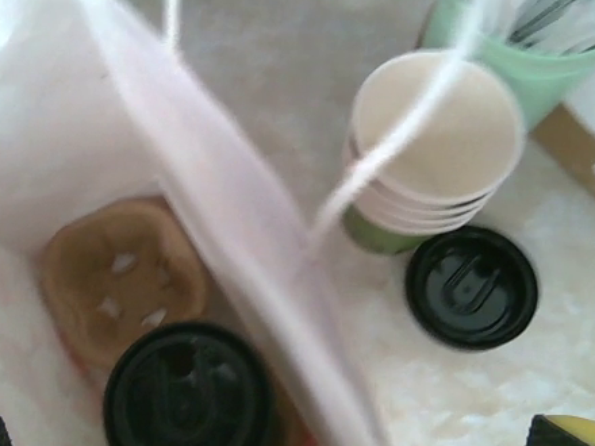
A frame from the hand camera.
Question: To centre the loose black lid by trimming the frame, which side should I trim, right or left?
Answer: left

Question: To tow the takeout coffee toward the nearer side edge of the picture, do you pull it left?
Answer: yes

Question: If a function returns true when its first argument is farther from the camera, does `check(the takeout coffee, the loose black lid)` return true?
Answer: no

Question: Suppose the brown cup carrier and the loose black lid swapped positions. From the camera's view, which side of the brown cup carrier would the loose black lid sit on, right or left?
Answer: left

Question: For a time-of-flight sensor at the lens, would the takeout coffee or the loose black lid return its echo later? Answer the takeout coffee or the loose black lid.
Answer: the loose black lid

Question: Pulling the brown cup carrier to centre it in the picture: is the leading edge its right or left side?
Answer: right

